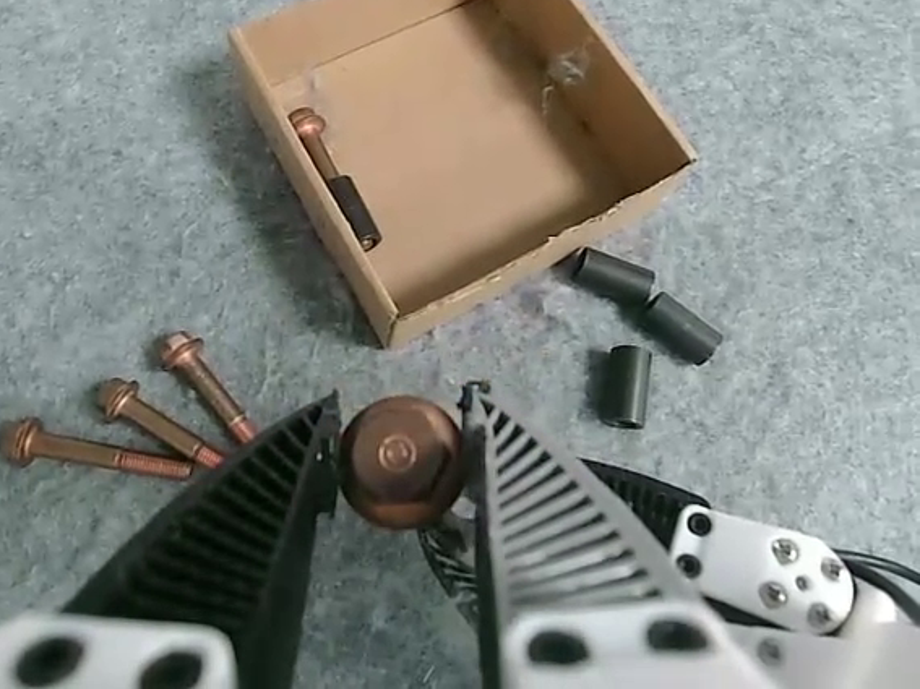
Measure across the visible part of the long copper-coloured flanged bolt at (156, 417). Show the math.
True size: about 4.6 cm
Endpoints: (99, 390), (202, 439)
Size in pixels = sqrt((202 - 99)^2 + (439 - 390)^2) = 114 px
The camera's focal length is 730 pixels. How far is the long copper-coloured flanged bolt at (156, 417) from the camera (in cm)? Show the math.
Depth = focal length * true size / size in pixels = 730 * 4.6 / 114 = 29.5 cm
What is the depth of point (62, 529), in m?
0.297
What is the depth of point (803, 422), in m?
0.335
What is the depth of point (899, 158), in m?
0.386
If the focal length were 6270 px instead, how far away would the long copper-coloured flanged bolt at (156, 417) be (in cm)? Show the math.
Depth = focal length * true size / size in pixels = 6270 * 4.6 / 114 = 253.0 cm
